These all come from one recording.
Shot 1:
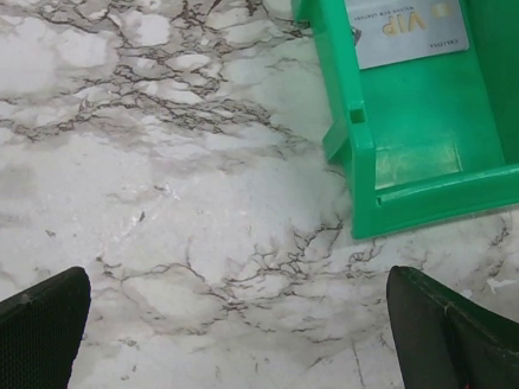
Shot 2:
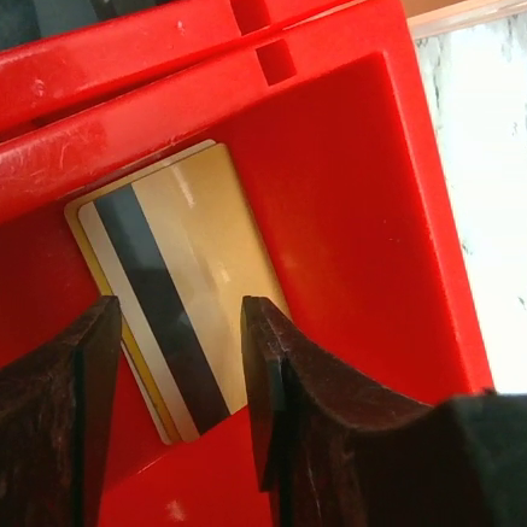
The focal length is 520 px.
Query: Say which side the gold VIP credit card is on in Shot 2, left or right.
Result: Left
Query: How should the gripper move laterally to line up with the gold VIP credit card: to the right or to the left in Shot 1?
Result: Right
